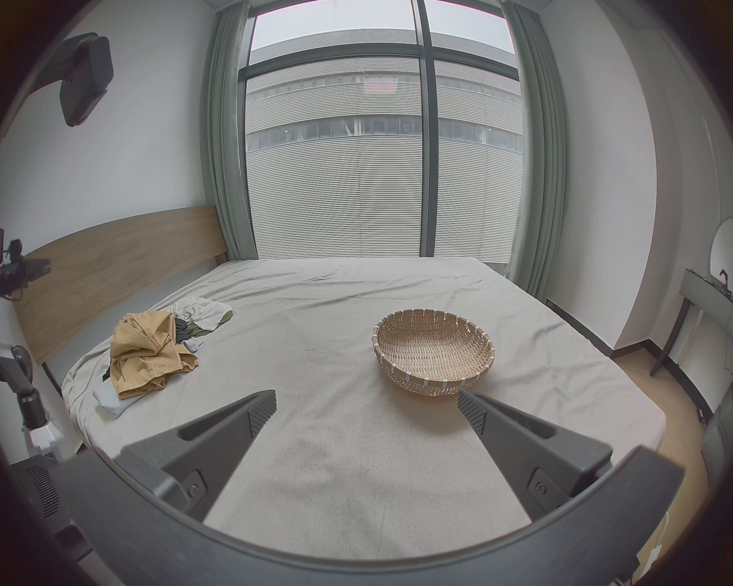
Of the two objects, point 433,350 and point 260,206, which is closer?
point 433,350

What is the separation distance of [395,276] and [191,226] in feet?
4.574

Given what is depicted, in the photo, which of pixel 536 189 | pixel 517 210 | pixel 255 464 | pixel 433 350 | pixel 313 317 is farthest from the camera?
pixel 517 210

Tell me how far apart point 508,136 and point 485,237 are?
0.803m

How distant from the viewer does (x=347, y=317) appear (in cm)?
65.6

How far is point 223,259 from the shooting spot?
1407 mm

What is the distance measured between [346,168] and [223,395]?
4.835ft

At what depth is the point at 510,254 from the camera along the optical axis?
53.30 inches

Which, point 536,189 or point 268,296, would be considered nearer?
point 268,296

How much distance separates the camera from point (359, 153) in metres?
1.237

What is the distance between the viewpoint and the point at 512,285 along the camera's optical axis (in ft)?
2.879

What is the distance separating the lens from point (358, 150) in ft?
4.033

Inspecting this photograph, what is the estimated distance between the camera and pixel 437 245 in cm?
138.7

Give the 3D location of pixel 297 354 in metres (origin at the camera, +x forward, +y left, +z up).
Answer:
(0.494, 0.182, -0.159)

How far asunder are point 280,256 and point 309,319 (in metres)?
1.100

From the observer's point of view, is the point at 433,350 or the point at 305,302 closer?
the point at 433,350

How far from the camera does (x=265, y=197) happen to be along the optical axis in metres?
1.358

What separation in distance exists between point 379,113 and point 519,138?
1.051 meters

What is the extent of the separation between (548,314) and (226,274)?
1.700 meters

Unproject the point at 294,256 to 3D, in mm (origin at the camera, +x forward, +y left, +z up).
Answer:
(1533, 579, 301)

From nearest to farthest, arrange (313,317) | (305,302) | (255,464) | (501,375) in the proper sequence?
(255,464) < (501,375) < (313,317) < (305,302)

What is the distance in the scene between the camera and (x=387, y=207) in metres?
1.387

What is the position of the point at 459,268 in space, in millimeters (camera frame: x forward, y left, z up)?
(1151, -578, 162)
